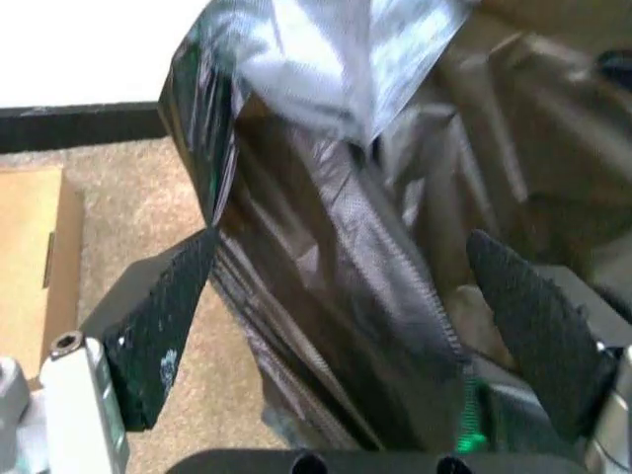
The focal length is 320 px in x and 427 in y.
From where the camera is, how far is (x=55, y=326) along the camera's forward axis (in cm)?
31.9

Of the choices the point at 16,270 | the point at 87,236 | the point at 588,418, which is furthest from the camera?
the point at 87,236

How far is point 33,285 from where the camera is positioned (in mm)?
313

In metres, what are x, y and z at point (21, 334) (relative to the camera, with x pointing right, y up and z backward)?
(-0.270, -0.065, -0.293)

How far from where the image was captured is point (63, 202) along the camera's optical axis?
0.365 meters

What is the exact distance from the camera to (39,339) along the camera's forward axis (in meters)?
0.294

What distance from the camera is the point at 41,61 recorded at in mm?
362

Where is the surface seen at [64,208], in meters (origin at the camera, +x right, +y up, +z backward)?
(-0.288, 0.028, -0.366)

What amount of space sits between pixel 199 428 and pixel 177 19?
13.66 inches

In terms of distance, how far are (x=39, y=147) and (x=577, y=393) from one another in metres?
0.576

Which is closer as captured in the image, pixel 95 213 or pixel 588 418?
pixel 588 418

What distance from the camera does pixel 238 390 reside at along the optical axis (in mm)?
365

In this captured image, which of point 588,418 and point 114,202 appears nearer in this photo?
point 588,418

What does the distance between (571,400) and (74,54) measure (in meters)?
0.484

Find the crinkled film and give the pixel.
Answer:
(375, 257)

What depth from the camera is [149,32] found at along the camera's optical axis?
37.1cm

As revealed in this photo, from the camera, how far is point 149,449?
12.81 inches

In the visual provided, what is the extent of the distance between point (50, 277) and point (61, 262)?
2.7cm
